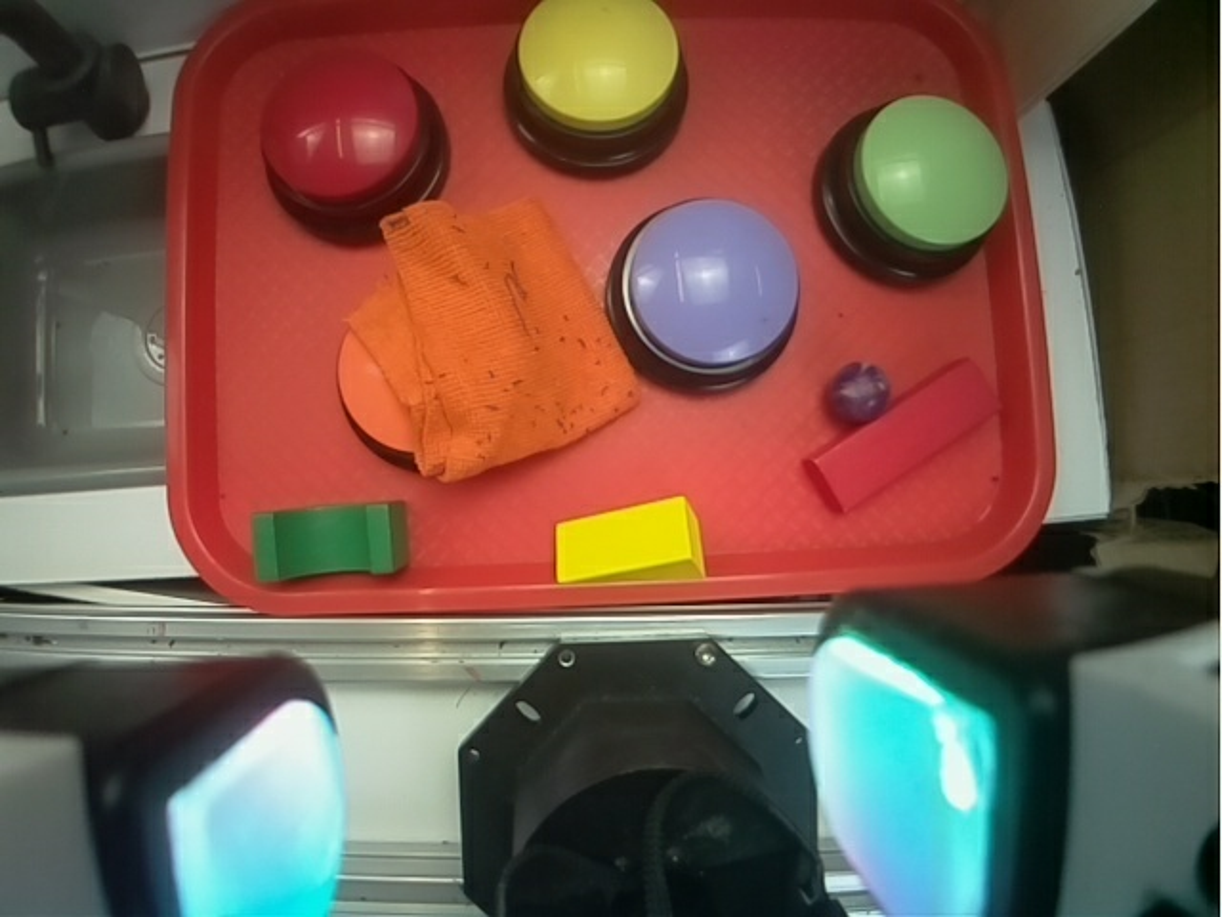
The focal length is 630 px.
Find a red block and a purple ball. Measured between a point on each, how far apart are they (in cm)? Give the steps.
Red block: at (900, 436), depth ~ 27.7 cm
Purple ball: at (858, 394), depth ~ 26.7 cm
Offset across the image ~ 2.9 cm
Depth offset = 27.7 - 26.7 = 1.0 cm
Distance = sqrt(offset across the image**2 + depth offset**2) = sqrt(2.9**2 + 1.0**2) = 3.1 cm
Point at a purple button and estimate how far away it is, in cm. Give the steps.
Position in the image: (711, 285)
Edge pixels: (709, 199), (709, 384)
Apparent span = 384 - 199 = 185 px
True span ~ 7.7 cm
Depth = focal length * true span / apparent span = 630 * 7.7 / 185 = 26.2 cm
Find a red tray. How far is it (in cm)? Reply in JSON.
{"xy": [210, 383], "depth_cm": 29.3}
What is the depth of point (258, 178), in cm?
29.7
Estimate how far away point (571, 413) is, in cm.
27.5
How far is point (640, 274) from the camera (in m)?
0.257
